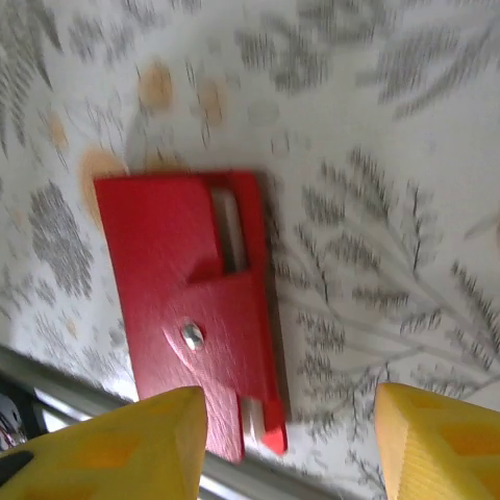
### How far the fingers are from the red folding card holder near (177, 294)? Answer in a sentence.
The distance from the fingertips to the red folding card holder is 68 millimetres.

